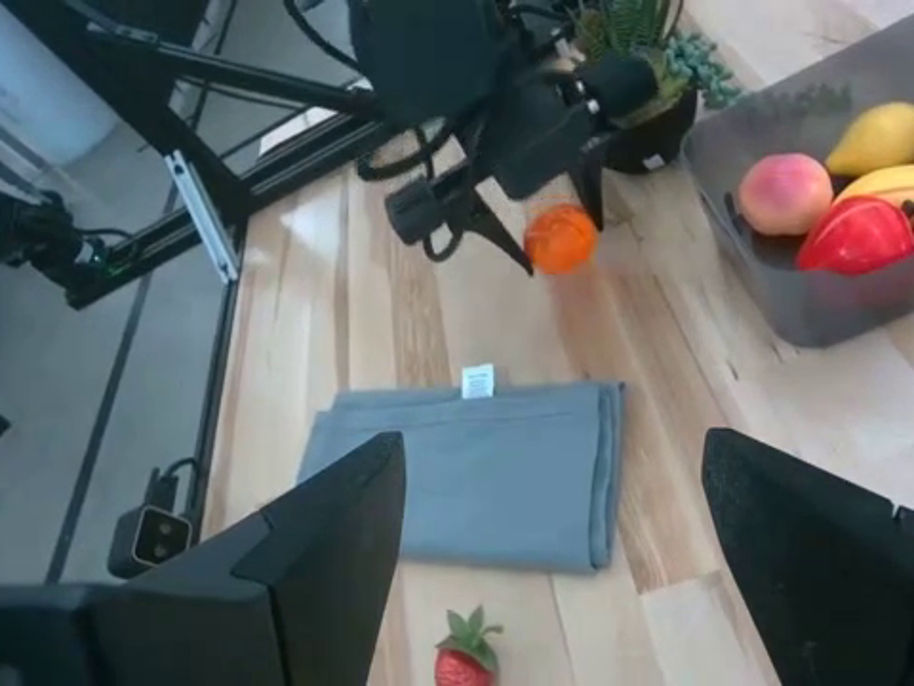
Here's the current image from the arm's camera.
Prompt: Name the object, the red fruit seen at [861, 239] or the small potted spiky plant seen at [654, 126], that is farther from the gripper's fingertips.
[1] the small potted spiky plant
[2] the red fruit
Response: 1

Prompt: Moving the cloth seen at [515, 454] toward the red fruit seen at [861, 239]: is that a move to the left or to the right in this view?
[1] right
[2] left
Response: 1

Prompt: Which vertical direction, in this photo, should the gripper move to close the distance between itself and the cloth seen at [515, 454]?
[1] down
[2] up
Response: 1

